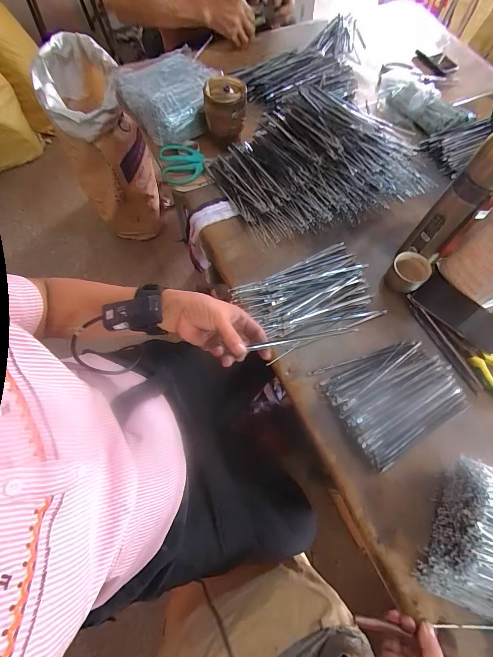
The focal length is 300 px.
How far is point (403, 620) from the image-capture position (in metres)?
0.32

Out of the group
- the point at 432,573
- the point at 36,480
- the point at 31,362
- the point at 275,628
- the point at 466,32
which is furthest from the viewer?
the point at 466,32

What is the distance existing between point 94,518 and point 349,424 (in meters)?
0.34

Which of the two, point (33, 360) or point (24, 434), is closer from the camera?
point (24, 434)

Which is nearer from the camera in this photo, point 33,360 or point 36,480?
point 36,480

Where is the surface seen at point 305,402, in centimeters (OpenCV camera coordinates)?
(9.3, 11.8, 46.4)

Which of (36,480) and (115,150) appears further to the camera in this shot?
(115,150)

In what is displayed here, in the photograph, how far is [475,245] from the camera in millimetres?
480

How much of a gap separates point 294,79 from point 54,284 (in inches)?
28.07

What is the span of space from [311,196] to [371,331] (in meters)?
0.27

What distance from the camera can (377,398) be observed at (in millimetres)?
455

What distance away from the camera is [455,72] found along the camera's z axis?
2.691ft

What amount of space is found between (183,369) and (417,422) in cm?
40.4

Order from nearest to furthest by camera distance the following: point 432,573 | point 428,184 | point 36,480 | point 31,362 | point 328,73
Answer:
1. point 36,480
2. point 31,362
3. point 432,573
4. point 428,184
5. point 328,73

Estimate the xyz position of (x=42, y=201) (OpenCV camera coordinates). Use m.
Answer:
(-0.917, -0.565, 1.360)

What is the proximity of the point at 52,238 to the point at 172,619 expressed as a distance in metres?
1.46

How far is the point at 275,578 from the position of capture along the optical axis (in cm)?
55.1

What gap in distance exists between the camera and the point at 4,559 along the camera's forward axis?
0.623 ft

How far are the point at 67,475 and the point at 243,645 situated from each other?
18.10 inches

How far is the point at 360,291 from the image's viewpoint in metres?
0.54

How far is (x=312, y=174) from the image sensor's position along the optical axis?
559 millimetres

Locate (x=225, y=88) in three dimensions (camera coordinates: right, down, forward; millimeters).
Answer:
(-39, -449, 577)

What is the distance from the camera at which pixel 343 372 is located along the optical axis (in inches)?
19.00
